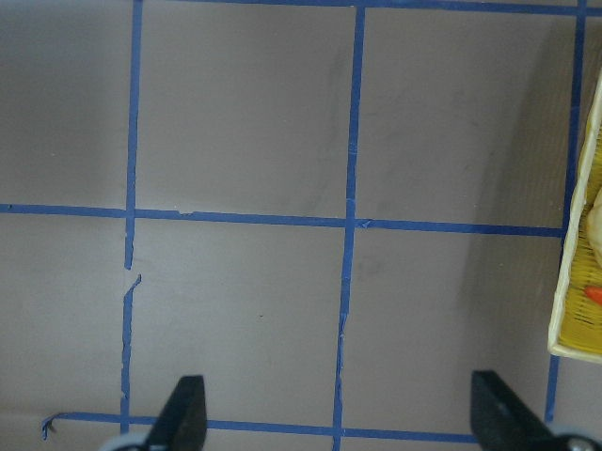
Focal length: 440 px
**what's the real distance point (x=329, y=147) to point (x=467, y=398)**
32.2 cm

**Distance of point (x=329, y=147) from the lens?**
47.7 cm

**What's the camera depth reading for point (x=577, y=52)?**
46.4 cm

